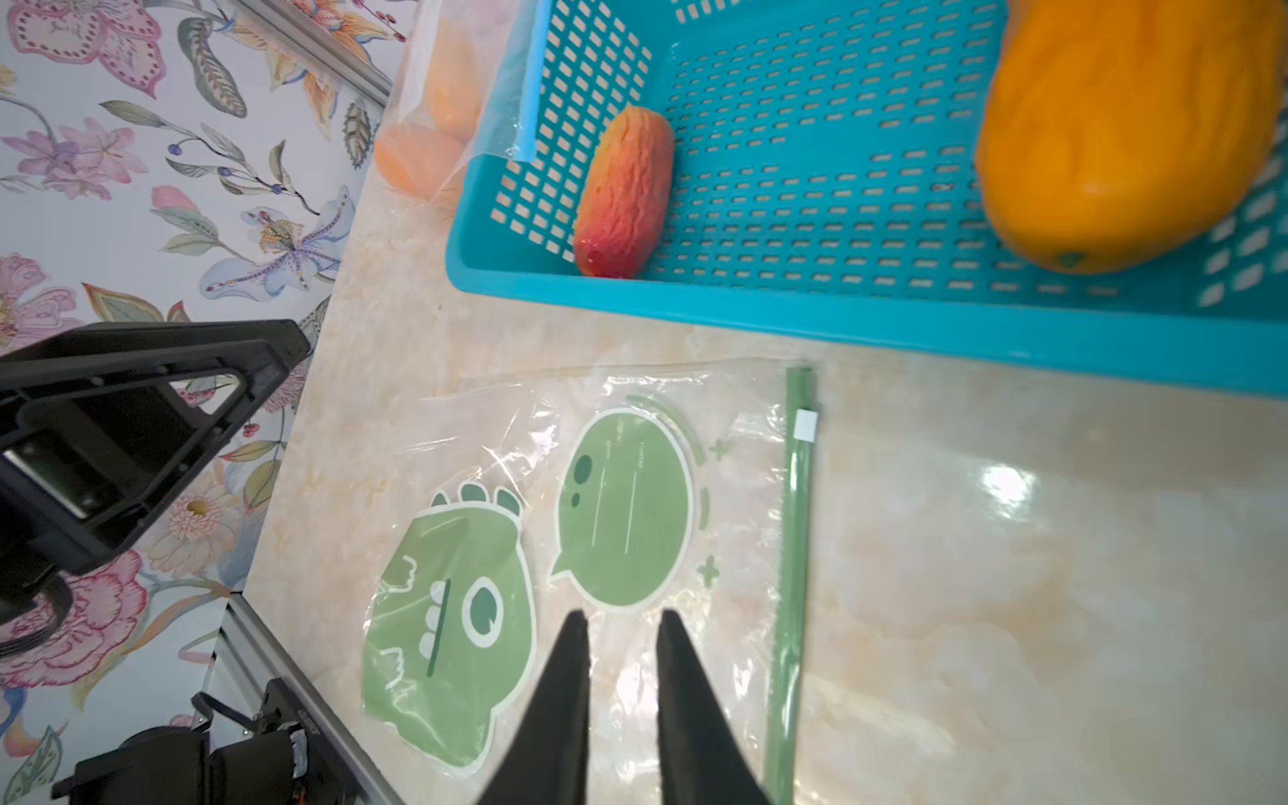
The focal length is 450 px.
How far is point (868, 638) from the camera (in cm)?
19.6
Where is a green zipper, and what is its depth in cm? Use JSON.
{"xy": [789, 630], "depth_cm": 21.4}
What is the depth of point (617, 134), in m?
0.283
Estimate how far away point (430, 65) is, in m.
0.344
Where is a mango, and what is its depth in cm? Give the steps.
Location: (628, 182)
Opposite edges: (586, 185), (666, 204)
Size in the image = √((666 − 586)² + (204 − 185)²) = 82 px
Actual size ≈ 5.2 cm
Depth = focal length × actual size ÷ size in the image = 450 × 5.2 ÷ 82 = 28.5 cm
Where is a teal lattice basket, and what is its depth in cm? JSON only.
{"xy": [829, 236], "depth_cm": 24.3}
